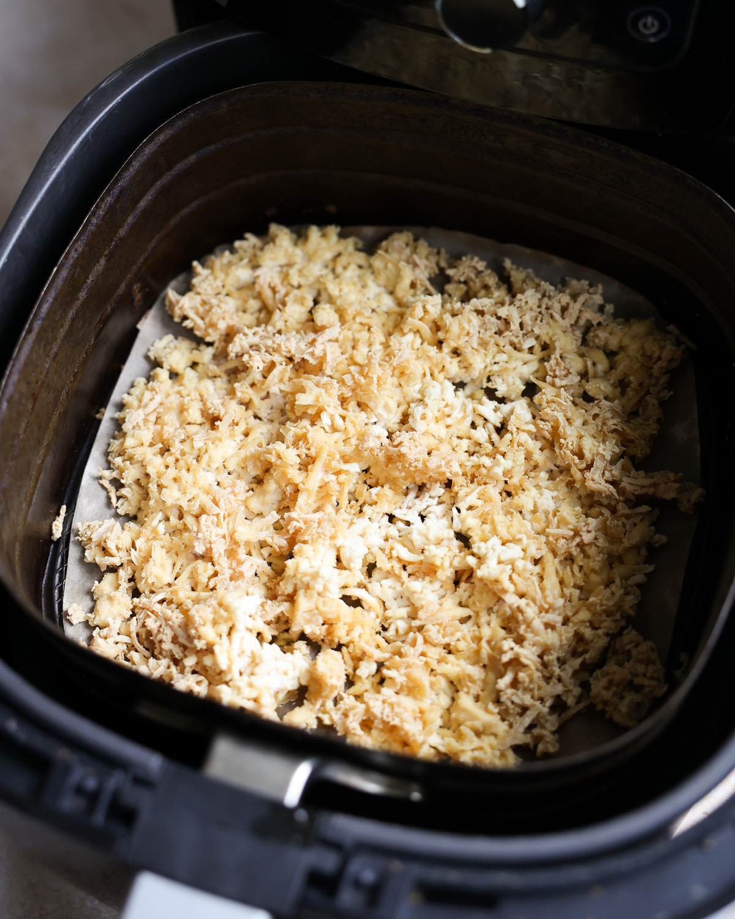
**Find the depth of the food pile at (x=389, y=496). I need it in centimetres.**
33.9 cm

**For a 10 cm opening, is the food pile at (x=389, y=496) narrow enough? Answer yes or no.**
no

